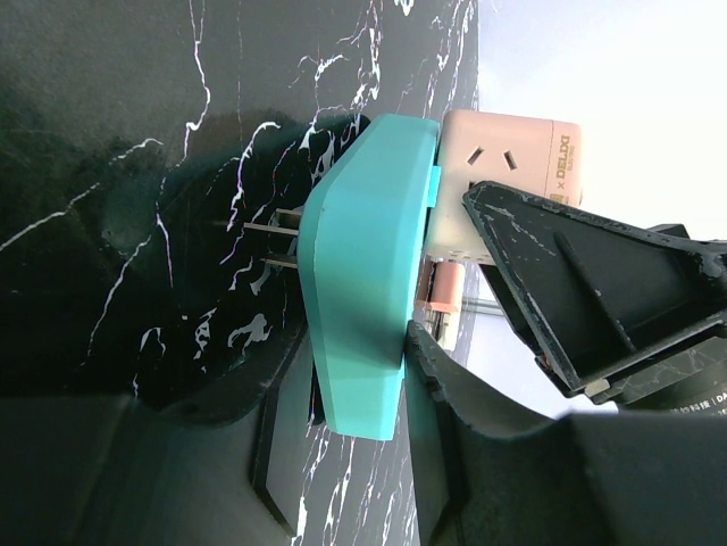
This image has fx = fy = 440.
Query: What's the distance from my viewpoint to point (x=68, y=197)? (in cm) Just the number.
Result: 7.7
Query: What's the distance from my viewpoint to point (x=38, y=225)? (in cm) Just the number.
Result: 7.3
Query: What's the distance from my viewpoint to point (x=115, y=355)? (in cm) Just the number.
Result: 9.0
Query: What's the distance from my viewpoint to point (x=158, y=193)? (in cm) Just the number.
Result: 9.6
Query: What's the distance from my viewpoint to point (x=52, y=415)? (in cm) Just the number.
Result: 3.3
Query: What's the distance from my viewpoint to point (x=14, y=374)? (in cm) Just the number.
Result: 7.2
